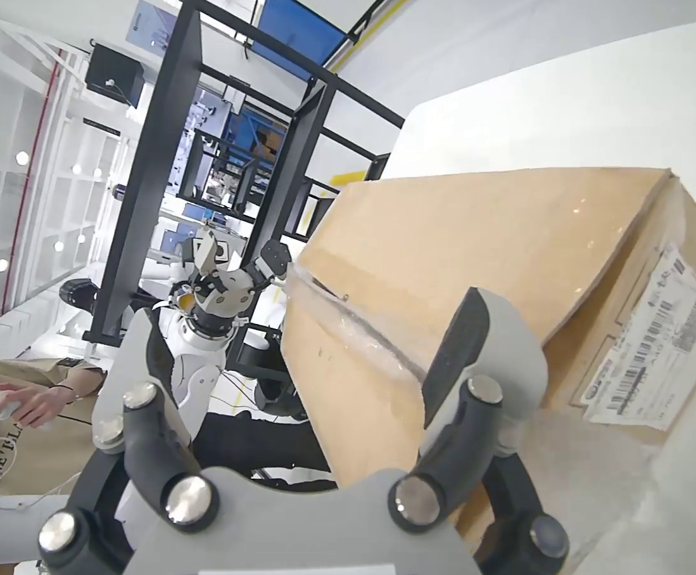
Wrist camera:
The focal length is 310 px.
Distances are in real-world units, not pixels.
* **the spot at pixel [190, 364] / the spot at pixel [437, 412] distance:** 425mm
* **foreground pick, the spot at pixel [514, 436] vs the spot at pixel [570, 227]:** the spot at pixel [514, 436]
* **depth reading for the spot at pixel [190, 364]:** 420mm
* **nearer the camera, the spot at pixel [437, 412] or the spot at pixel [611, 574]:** the spot at pixel [437, 412]
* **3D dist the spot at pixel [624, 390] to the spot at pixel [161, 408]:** 195mm
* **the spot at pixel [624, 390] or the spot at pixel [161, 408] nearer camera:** the spot at pixel [161, 408]
